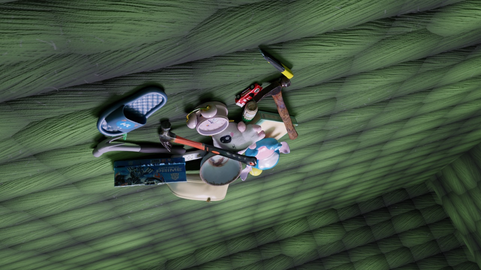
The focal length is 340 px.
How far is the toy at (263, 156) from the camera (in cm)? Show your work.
Opposite edges: (241, 171), (289, 149)
Real span across the view: about 20.2 cm
Span in pixels = sqrt((289 - 241)^2 + (171 - 149)^2) = 53 px
Depth = focal length * real span / span in pixels = 340 * 20.2 / 53 = 129.6 cm
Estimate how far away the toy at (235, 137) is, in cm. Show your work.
Opposite edges: (211, 136), (265, 134)
Real span across the view: about 18.1 cm
Span in pixels = sqrt((265 - 211)^2 + (136 - 134)^2) = 54 px
Depth = focal length * real span / span in pixels = 340 * 18.1 / 54 = 114.0 cm
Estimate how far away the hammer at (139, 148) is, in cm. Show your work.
Opposite edges: (92, 152), (185, 149)
Real span across the view: about 30.7 cm
Span in pixels = sqrt((185 - 92)^2 + (152 - 149)^2) = 93 px
Depth = focal length * real span / span in pixels = 340 * 30.7 / 93 = 112.2 cm
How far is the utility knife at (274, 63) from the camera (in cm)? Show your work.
Opposite edges: (259, 48), (292, 77)
Real span across the view: about 12.1 cm
Span in pixels = sqrt((292 - 259)^2 + (77 - 48)^2) = 44 px
Depth = focal length * real span / span in pixels = 340 * 12.1 / 44 = 93.5 cm
